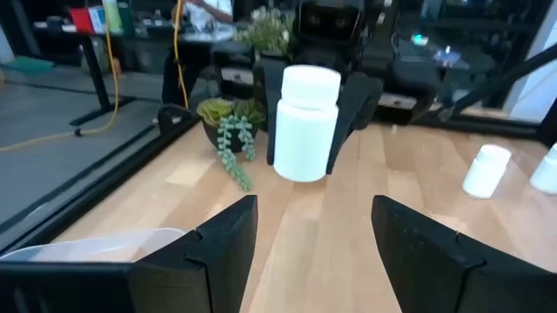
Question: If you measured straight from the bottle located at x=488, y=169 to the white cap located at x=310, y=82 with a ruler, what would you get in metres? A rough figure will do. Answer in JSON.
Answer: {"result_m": 0.36}

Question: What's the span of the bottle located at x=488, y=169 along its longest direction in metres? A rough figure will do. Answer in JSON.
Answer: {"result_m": 0.08}

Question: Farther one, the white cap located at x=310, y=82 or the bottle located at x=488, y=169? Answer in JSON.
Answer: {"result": "bottle"}

